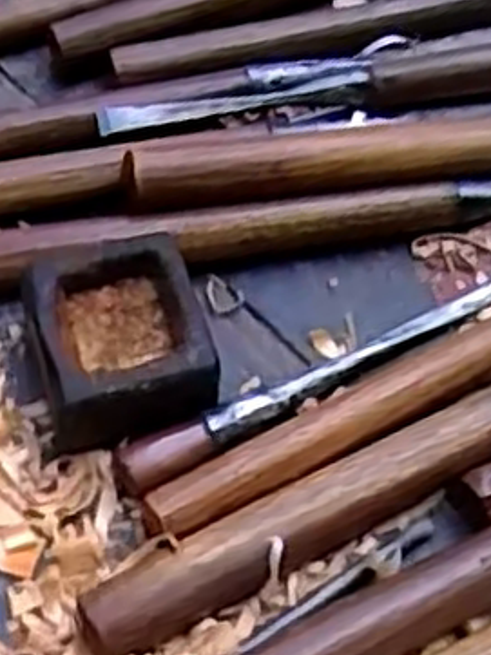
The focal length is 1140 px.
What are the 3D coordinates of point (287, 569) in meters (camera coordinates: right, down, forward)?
(0.010, 0.059, 0.291)

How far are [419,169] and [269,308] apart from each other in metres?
0.061

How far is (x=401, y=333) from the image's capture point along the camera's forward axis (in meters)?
0.333

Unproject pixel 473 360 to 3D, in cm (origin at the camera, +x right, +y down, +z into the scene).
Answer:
(6.2, 0.9, 31.9)

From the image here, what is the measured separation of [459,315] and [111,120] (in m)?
0.120

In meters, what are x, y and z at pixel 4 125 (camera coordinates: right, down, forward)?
(-0.076, -0.063, 0.350)

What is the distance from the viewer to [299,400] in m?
0.315

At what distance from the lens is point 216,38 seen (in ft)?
1.209

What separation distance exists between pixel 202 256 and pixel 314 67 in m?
0.079

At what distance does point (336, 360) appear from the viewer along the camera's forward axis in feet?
1.064

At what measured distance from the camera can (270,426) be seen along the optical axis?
308 millimetres

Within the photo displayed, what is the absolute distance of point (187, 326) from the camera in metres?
0.304

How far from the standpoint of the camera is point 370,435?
307 mm

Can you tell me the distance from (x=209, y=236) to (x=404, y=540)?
0.329ft

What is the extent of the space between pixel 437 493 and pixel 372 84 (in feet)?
0.432

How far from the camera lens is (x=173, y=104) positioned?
0.355 m

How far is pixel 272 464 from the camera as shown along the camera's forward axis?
300mm

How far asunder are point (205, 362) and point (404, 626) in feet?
0.258
